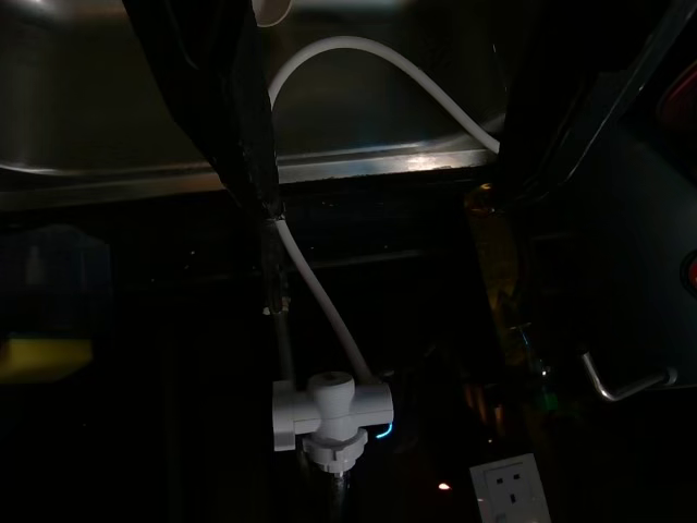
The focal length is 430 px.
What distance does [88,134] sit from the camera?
404mm

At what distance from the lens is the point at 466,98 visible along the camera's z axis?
443 mm

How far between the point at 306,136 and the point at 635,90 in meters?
0.40

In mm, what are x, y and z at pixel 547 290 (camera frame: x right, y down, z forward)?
(238, 23, 502)

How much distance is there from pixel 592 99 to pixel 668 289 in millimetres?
378

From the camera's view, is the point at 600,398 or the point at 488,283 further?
the point at 488,283

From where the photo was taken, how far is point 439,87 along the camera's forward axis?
44.1 centimetres

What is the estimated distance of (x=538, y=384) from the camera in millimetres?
474

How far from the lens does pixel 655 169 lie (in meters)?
0.39

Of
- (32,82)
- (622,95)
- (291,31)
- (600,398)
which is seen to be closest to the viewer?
(622,95)

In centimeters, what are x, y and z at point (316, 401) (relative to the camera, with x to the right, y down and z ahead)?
(-1.9, 8.6, 28.5)

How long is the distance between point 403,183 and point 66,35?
371 millimetres

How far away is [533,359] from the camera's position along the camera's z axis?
0.48 m

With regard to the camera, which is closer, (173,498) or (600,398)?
(600,398)

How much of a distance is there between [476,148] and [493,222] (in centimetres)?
10.3

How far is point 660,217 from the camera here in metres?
0.38

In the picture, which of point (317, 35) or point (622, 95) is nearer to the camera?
point (622, 95)

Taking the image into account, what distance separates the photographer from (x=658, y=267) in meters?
0.37

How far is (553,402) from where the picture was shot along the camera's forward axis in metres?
0.47

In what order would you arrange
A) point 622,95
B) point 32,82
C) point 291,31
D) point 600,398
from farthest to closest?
1. point 291,31
2. point 32,82
3. point 600,398
4. point 622,95

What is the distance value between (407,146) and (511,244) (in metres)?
0.18

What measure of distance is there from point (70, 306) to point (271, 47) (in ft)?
1.10

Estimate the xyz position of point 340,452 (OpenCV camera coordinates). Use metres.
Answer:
(-0.003, 0.119, 0.280)
